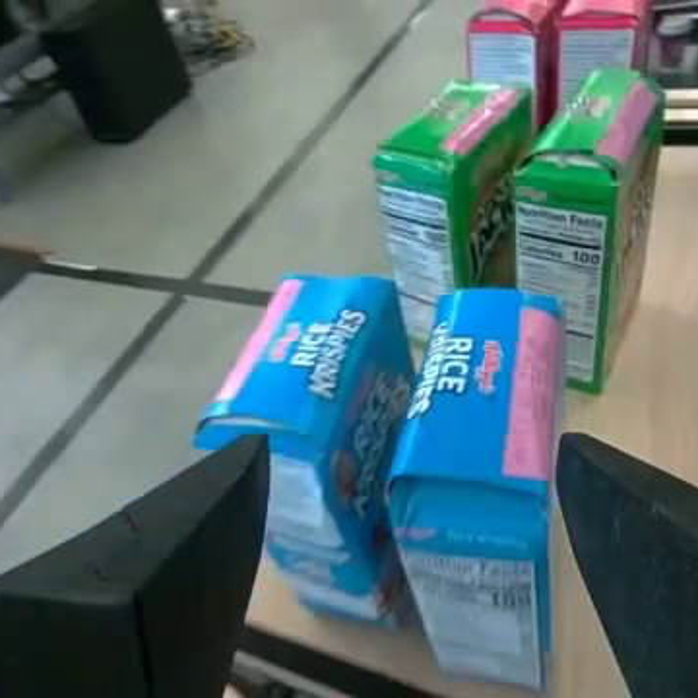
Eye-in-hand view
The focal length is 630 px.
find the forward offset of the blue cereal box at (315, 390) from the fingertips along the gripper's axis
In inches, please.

2.4 in

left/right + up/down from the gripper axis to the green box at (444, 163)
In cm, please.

right: 2.2 cm / up: 4.1 cm

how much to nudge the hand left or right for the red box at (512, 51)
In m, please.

right: 0.069 m

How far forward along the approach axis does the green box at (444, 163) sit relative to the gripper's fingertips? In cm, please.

16.8 cm

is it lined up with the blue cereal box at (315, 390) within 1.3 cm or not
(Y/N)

N

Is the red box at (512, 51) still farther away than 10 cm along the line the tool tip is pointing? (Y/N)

Y

